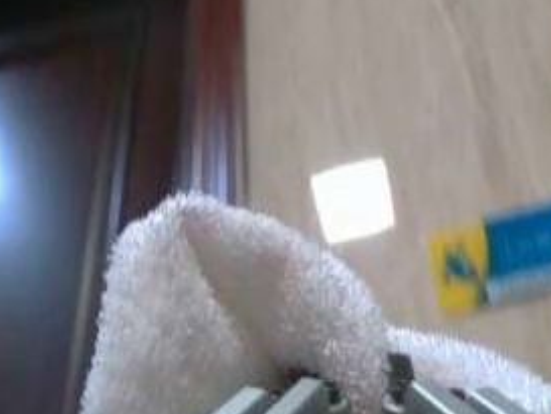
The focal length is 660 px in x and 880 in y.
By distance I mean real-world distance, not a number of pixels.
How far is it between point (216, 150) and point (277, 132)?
6.6 centimetres

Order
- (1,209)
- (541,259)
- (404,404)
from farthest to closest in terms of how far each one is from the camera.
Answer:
(1,209)
(541,259)
(404,404)

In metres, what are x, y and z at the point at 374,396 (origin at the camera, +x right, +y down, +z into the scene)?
(0.028, 0.039, 0.183)

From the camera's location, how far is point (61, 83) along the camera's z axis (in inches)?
38.66

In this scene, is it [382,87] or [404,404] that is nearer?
[404,404]

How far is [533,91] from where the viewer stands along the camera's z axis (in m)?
0.621

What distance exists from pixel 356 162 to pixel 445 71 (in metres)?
0.125

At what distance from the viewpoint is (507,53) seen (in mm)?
656

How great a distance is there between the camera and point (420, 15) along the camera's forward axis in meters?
0.716

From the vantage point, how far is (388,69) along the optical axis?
68.8cm

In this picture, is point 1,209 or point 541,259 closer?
point 541,259

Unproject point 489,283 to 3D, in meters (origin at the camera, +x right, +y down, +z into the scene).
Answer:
(0.179, 0.047, 0.536)

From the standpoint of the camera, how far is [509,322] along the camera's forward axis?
0.515m

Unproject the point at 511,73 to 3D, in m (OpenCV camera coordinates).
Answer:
(0.240, -0.102, 0.640)

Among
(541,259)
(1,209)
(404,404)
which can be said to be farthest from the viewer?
(1,209)

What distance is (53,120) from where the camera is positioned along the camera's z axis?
94.2 centimetres

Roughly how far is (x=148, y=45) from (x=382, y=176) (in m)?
0.489

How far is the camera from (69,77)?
98.5 cm

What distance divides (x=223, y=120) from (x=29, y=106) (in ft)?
1.399

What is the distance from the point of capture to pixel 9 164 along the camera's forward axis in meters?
0.919

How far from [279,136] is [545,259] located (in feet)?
0.916

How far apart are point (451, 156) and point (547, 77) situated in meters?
0.121

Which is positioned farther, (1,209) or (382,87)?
(1,209)
